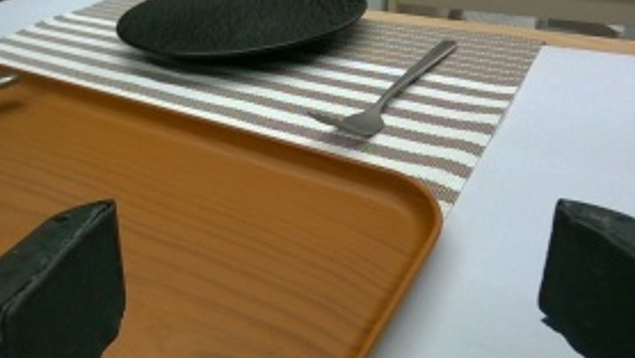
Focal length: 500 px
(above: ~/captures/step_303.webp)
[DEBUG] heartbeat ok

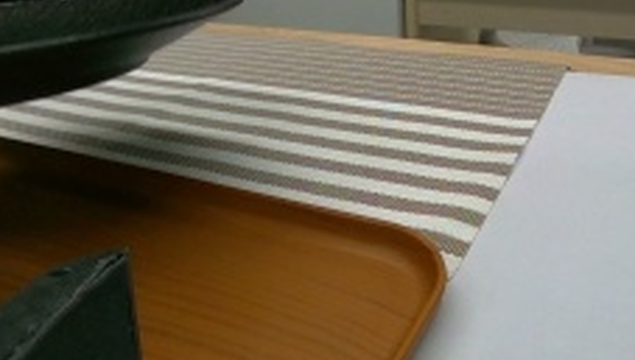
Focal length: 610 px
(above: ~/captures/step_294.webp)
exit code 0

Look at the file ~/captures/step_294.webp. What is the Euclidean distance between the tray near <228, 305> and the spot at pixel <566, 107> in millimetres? 236 mm
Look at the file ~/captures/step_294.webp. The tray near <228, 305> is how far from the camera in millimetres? 226 mm
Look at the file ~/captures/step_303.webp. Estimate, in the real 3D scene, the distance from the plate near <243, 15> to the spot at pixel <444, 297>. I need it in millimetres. 347 mm
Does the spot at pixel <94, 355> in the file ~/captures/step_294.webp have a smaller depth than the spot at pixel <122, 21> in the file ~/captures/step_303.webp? yes
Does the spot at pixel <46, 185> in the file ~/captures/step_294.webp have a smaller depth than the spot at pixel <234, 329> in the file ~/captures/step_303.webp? no
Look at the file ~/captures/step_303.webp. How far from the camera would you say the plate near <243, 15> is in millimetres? 450 mm
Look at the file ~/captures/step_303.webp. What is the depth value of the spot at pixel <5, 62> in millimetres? 405 mm
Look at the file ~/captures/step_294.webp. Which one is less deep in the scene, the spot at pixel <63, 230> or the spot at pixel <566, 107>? the spot at pixel <63, 230>
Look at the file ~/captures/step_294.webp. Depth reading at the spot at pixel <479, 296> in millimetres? 217 mm
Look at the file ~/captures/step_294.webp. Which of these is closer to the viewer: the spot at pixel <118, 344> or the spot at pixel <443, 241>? the spot at pixel <118, 344>
